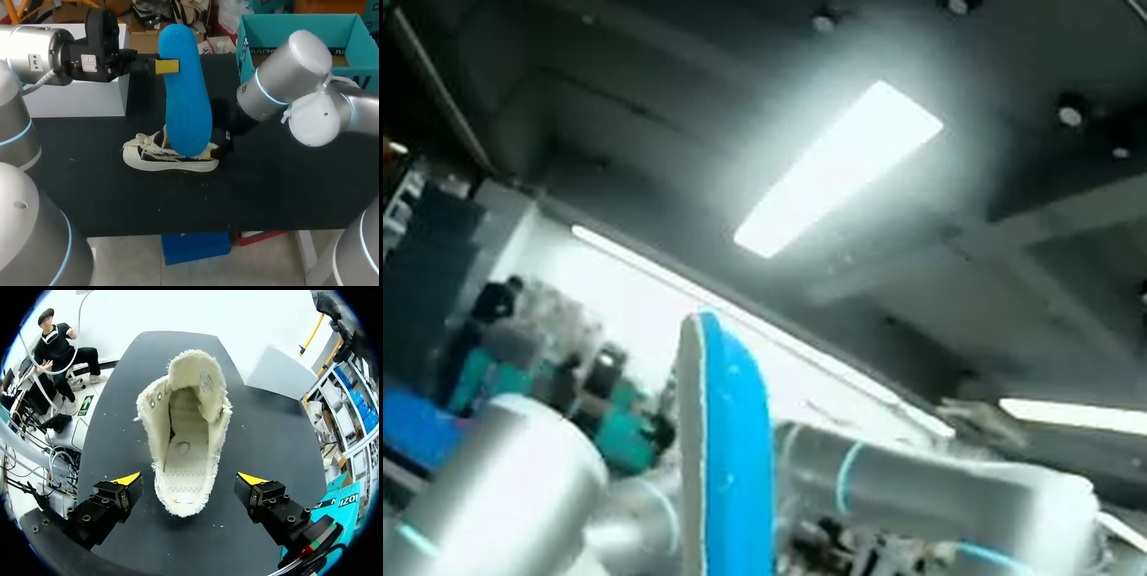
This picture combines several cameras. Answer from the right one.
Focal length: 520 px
(1) I need to know: is the point at (475, 104) nearer the camera than the point at (1000, 229) is? (yes/no)
Solution: No
(2) Report the point-to-point distance between the point at (475, 104) and the point at (948, 245). I need it in centimetres. Round it. Tell me briefly.
Solution: About 363 centimetres apart.
(3) closer to camera: the point at (948, 245) or the point at (506, 232)? Tell me briefly.
Solution: Should be the point at (948, 245).
